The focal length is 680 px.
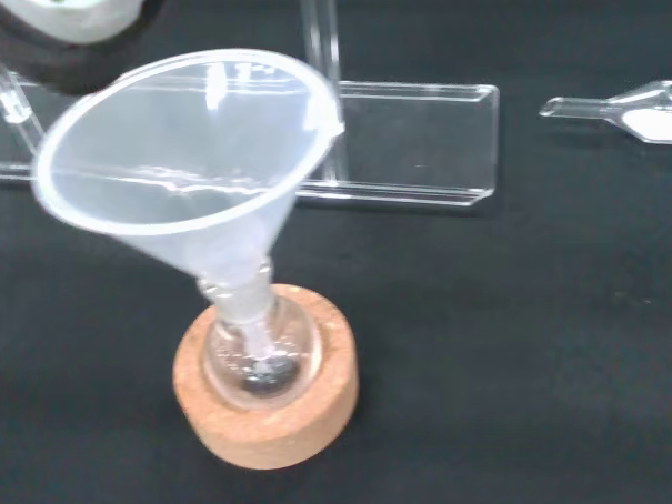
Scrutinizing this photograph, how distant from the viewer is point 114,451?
0.304m

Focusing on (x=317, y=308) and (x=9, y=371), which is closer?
(x=317, y=308)

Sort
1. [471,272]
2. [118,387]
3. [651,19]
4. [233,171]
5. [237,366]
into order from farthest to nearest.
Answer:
[651,19]
[471,272]
[118,387]
[237,366]
[233,171]

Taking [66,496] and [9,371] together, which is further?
[9,371]

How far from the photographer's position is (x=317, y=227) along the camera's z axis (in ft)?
1.238

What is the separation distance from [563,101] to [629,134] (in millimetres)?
43

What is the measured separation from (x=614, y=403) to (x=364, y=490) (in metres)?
0.115

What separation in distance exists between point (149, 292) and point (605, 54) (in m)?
0.329

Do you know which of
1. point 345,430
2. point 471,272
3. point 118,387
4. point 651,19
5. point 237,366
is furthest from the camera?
point 651,19

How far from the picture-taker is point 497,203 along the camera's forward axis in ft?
1.239

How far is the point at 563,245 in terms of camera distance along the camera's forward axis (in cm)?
35.5

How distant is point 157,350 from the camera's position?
0.335 m

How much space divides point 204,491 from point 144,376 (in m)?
0.067

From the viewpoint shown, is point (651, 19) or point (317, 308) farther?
point (651, 19)

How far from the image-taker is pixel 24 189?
417 millimetres

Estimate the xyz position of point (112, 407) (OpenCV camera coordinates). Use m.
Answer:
(-0.104, 0.073, 0.317)

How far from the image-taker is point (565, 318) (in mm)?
327

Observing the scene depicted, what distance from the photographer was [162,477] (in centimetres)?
29.4

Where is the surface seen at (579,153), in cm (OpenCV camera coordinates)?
(14.1, -5.7, 39.7)

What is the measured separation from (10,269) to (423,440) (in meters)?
0.243

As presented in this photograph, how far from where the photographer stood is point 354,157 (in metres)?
0.408

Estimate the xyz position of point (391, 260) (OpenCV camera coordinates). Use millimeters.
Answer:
(29, 4, 358)

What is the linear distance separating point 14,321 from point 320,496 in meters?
0.186
